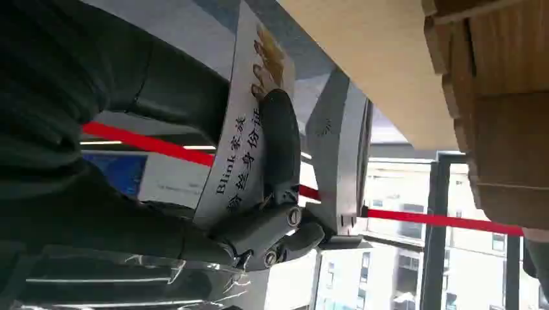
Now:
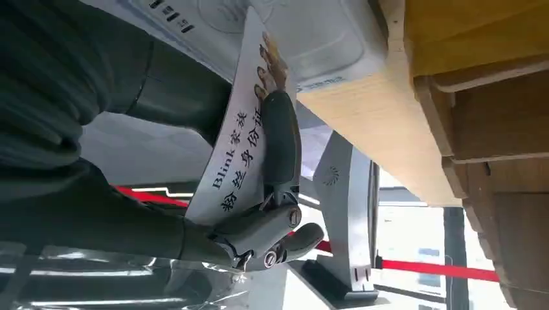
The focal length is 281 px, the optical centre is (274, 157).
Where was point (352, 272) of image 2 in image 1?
[338, 218]
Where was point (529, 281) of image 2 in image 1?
[497, 176]
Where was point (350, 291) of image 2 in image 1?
[335, 235]
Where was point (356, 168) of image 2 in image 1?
[349, 117]
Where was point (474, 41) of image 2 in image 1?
out of view
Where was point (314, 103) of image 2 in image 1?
[301, 12]
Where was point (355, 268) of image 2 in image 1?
[341, 215]
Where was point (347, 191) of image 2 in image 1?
[338, 142]
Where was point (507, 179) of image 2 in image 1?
[491, 79]
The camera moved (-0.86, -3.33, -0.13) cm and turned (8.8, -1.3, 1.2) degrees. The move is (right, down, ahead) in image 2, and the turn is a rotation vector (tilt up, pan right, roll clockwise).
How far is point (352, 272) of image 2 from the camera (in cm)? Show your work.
Same point in image 1: (338, 218)
Lens distortion: small
With the camera's turn undone = (338, 218) rotated by (-8.8, 1.3, -1.2) degrees = (350, 264)
Disparity in y = 264 - 272 = -8 px, too small to triangulate
Depth ≈ 109.1 cm
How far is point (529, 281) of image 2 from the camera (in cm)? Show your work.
Same point in image 1: (497, 176)
Lens distortion: small
With the camera's turn undone = (497, 176) rotated by (-8.8, 1.3, -1.2) degrees = (513, 216)
Disparity in y = 216 - 281 = -65 px
Pixels from centre = 216 - 157 = 59 px
Depth = (focal length * move down - pixels from centre * move ahead) / disparity = (281 * (-3.33) - 59 * (-0.13)) / (-65) = (-935.73 - (-7.67)) / (-65) = -928.06 / (-65) = 14.3 cm
